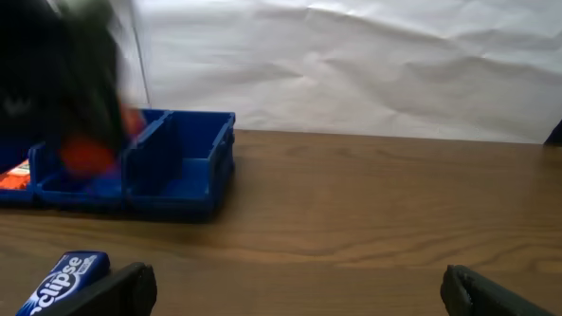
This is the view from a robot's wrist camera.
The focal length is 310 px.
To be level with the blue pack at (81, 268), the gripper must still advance 12.1 cm.
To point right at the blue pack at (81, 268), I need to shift 19.6 cm left and 12.9 cm down.
